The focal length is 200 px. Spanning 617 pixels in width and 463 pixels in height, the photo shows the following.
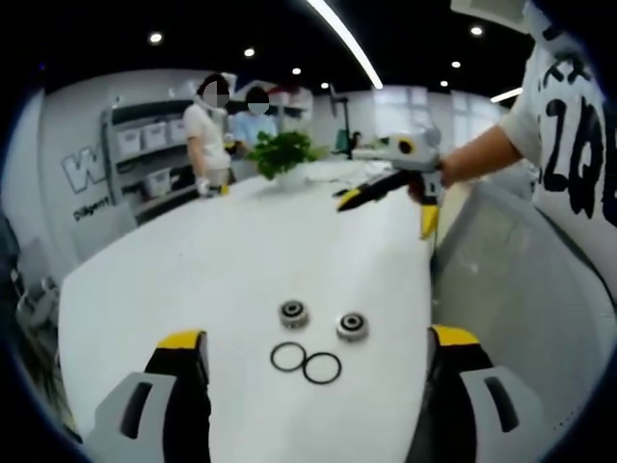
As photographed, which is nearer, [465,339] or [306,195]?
[465,339]

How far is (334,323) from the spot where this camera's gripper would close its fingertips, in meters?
0.16

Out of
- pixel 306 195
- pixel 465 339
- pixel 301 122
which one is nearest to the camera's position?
pixel 465 339

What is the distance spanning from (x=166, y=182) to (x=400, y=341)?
2503 mm

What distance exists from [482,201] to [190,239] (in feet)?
2.47

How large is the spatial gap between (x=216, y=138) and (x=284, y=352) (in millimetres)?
1408

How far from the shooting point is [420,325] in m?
0.24

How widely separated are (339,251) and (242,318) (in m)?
0.24

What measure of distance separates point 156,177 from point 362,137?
15.261 ft

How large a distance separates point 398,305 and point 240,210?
0.67m

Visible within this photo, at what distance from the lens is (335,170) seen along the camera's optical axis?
1.43 metres

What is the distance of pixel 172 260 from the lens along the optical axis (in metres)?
0.45

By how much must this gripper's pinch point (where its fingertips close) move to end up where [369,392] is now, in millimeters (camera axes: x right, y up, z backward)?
(55, -108, -53)

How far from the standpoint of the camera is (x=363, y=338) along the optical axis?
0.780 ft

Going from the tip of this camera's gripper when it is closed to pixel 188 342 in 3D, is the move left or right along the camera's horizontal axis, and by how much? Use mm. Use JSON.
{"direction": "left", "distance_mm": 66}

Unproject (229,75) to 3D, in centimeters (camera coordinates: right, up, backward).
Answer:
(-125.1, 237.2, -213.6)

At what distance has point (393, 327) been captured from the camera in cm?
24.6

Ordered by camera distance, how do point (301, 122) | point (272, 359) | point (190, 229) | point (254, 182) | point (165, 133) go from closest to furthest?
point (272, 359) < point (190, 229) < point (254, 182) < point (165, 133) < point (301, 122)

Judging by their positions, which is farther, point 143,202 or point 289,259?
point 143,202

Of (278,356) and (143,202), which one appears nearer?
(278,356)

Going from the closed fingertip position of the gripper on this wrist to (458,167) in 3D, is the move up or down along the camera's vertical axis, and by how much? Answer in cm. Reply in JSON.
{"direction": "up", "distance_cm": 18.5}

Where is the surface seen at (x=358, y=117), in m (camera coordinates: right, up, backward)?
(1.119, 3.095, -4.590)

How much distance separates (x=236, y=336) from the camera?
250 mm

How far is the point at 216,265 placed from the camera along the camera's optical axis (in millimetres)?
418

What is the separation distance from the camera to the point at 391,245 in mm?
437

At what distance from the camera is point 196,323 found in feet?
0.88

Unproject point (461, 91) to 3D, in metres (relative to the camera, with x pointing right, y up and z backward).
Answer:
(3.555, 3.537, -3.051)
